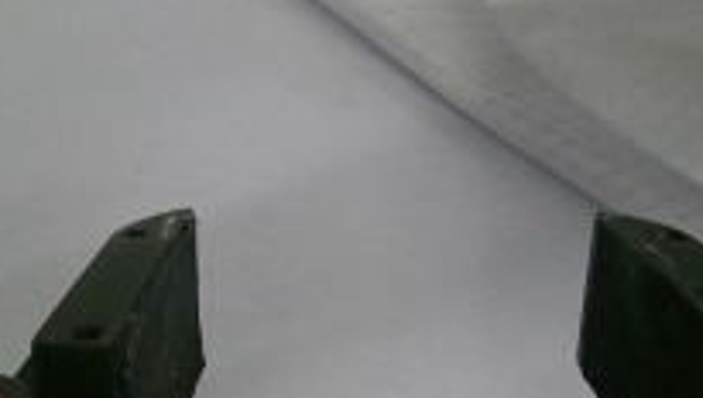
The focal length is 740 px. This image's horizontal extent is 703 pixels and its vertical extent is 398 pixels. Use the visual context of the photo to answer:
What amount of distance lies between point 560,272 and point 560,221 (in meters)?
0.01

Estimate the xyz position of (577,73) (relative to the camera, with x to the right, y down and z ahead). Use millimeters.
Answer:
(58, -32, 195)

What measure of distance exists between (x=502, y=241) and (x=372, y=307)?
0.04m

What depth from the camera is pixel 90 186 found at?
0.15 metres

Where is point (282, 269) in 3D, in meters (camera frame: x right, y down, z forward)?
(-0.015, 0.016, 0.162)

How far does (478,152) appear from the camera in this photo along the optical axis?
0.653ft

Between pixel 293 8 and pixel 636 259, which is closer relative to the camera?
pixel 636 259

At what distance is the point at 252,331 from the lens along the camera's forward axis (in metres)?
0.15

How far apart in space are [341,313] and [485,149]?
6.6 centimetres

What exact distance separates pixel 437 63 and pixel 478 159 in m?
0.03

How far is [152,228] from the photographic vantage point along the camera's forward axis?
9.8 cm

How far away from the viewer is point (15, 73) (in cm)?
16.2

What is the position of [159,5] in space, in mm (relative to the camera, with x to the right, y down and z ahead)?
(-47, -47, 185)

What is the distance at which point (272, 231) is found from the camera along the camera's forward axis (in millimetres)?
165

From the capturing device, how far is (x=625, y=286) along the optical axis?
0.312 feet

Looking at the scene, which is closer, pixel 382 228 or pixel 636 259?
pixel 636 259

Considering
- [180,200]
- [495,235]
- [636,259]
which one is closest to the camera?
[636,259]

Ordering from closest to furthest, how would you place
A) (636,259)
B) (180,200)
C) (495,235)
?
(636,259) < (180,200) < (495,235)

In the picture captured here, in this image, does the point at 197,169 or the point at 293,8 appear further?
the point at 293,8

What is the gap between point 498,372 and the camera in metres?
0.17

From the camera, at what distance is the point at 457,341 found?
0.17 meters

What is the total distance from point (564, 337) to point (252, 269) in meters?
0.08

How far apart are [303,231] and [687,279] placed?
0.321 ft
